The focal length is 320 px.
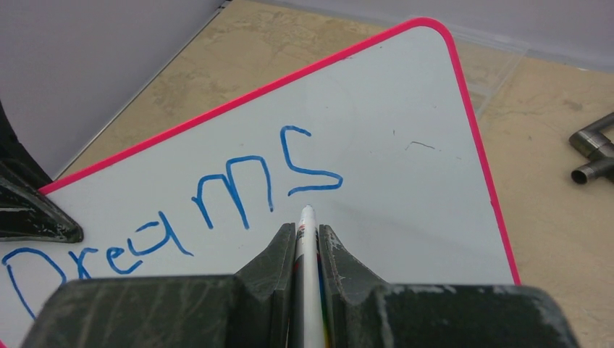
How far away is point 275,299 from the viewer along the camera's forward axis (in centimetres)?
6.4

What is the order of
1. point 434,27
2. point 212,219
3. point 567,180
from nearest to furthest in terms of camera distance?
1. point 434,27
2. point 212,219
3. point 567,180

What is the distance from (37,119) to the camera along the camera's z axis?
1.873 feet

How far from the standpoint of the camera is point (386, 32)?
215 mm

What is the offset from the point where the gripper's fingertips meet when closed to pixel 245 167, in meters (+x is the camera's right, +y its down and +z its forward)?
(-0.048, -0.034, 0.084)

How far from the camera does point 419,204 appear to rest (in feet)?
0.812

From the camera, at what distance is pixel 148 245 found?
0.790ft

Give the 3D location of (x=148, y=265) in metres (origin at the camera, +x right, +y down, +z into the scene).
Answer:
(-0.129, 0.068, 0.245)

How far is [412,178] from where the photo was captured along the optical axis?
0.242 metres

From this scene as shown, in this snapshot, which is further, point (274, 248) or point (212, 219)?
point (212, 219)

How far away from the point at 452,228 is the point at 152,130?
1.787ft

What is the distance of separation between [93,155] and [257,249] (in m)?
0.518

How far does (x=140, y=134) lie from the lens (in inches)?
23.13

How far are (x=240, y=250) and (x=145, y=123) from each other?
46.7cm

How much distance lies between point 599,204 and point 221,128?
408 mm

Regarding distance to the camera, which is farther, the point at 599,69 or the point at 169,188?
the point at 599,69

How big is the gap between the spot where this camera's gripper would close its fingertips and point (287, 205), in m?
0.095

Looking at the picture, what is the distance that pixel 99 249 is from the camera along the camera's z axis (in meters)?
0.239

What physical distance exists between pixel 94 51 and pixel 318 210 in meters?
0.621

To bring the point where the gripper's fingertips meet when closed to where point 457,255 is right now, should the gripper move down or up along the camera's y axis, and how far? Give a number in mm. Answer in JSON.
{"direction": "down", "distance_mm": 38}

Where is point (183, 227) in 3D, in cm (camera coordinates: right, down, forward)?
(-9.9, 3.7, 24.0)

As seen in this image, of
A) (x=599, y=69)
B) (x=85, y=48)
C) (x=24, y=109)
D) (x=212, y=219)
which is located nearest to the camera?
(x=212, y=219)

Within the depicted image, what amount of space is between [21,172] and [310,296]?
9.76 inches

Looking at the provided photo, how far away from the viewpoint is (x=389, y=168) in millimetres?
239

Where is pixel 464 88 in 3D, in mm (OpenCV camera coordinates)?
(111, -66, 229)

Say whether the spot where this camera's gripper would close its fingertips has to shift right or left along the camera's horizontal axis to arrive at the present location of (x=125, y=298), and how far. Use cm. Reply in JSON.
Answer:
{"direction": "left", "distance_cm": 1.8}

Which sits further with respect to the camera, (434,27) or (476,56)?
(476,56)
